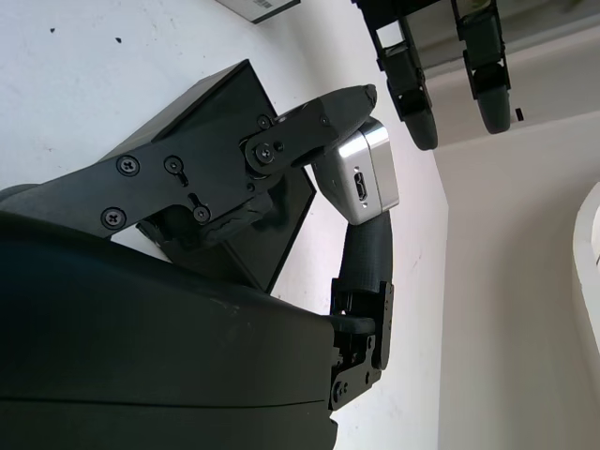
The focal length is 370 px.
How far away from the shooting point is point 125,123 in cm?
16.5

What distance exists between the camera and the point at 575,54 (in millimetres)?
1195

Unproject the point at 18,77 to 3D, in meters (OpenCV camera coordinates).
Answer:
(-0.102, -0.053, 0.129)

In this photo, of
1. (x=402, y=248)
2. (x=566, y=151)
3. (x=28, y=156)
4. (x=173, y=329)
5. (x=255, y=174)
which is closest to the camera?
(x=173, y=329)

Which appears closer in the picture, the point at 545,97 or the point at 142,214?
the point at 142,214

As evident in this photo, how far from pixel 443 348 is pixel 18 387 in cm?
78.7

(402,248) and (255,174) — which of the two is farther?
(402,248)

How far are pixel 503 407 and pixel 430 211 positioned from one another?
0.385 m

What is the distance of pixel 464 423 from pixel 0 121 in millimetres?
741

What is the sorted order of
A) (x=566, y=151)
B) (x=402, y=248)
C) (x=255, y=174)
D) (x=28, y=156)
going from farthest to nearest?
(x=566, y=151) → (x=402, y=248) → (x=28, y=156) → (x=255, y=174)

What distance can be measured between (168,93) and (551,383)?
759 mm

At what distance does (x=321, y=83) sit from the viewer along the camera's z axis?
0.357 meters

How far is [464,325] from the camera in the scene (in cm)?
75.7

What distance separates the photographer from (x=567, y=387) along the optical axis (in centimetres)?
63.1

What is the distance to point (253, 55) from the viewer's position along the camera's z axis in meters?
0.258

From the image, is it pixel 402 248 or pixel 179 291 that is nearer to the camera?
pixel 179 291

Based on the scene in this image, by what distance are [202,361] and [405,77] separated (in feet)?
0.841

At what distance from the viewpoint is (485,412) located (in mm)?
641

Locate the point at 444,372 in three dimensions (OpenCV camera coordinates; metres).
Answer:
(0.262, 0.281, 0.701)

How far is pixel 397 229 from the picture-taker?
21.30 inches

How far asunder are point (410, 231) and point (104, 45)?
522 millimetres

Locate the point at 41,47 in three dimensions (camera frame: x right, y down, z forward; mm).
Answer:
(-99, -67, 137)

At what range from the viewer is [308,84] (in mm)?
333
